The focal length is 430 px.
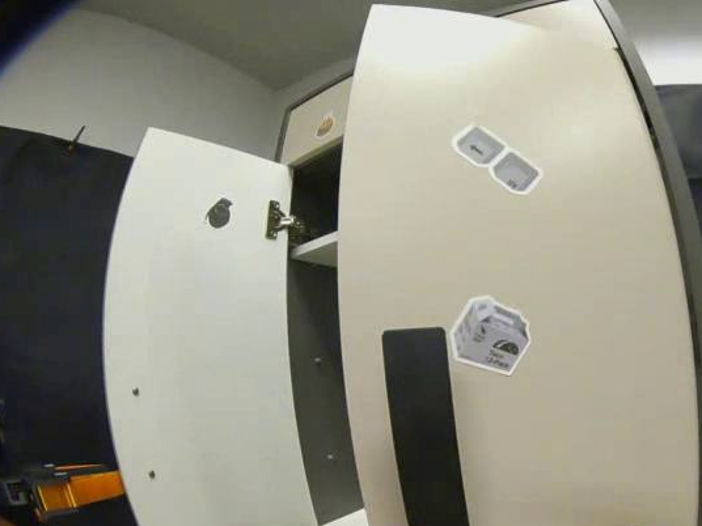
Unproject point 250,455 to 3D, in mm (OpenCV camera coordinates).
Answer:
(-141, 250, 461)

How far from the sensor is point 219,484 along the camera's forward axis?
41.9cm

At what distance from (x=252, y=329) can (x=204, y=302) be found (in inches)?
2.97

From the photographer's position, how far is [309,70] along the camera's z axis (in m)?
2.10

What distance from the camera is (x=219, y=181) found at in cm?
53.8

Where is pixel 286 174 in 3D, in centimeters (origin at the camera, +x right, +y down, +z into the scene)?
(-10.5, -15.1, 62.2)

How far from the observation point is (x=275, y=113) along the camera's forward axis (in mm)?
2191

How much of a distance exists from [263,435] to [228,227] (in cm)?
29.5

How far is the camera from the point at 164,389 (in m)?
0.42

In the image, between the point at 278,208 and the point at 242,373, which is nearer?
the point at 242,373

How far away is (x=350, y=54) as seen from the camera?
1.95 metres

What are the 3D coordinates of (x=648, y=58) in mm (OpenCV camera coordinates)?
(798, -816, 944)

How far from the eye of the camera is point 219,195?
1.751 feet

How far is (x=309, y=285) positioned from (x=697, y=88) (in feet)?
3.67

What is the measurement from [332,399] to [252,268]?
0.24 metres

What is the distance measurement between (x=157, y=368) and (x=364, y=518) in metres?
0.38

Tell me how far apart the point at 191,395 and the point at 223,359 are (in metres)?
0.06

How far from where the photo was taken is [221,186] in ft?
1.77

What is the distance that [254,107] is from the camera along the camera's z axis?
6.878 feet
